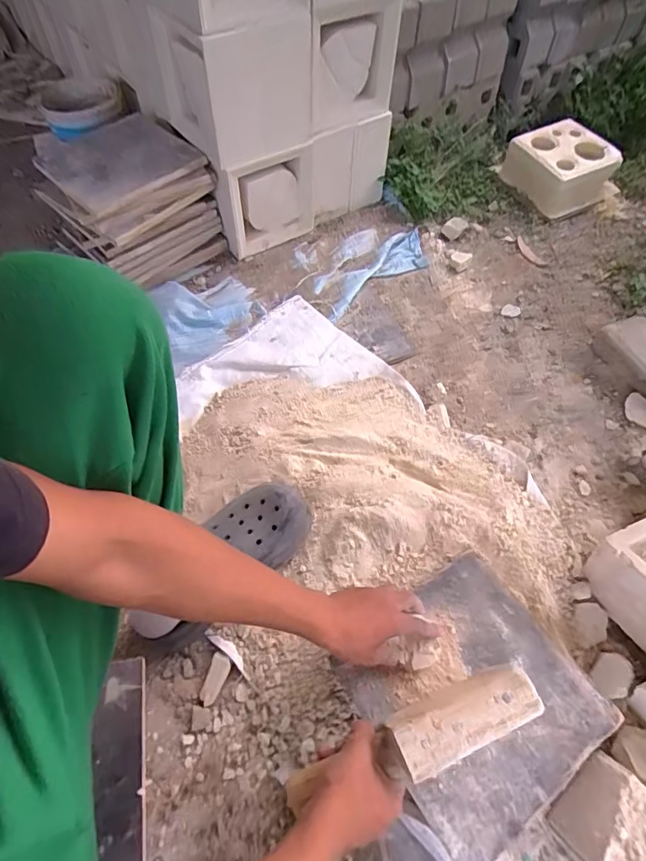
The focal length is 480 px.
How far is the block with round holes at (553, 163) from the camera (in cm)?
126.7
